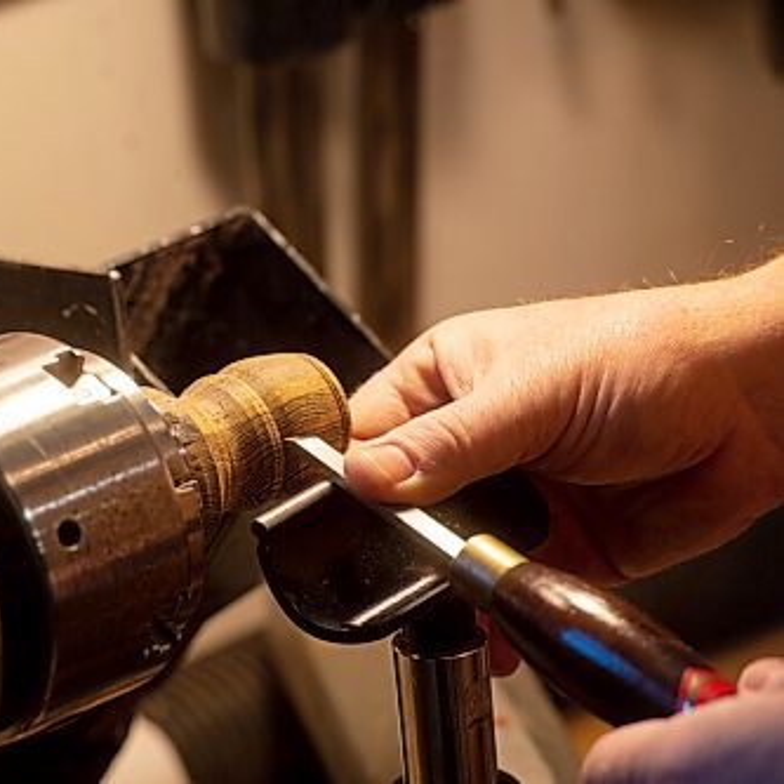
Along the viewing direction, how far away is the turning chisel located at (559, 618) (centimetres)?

92.6 cm.

